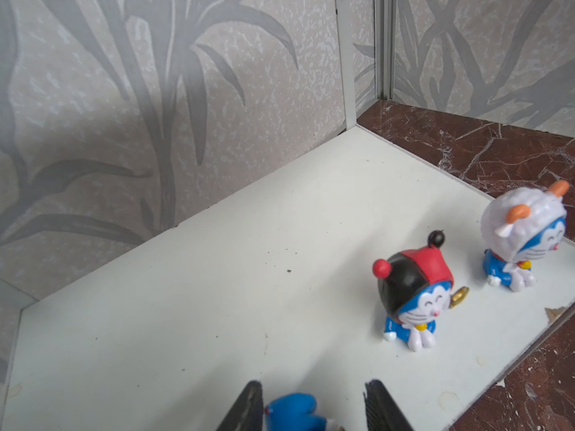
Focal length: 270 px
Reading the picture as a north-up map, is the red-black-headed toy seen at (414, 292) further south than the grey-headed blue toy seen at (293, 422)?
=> no
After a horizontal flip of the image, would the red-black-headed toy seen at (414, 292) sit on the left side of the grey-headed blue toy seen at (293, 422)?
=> yes
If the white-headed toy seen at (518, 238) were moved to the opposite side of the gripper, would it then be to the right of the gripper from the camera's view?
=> no
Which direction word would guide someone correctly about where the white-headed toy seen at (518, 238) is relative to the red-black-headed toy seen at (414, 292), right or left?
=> right
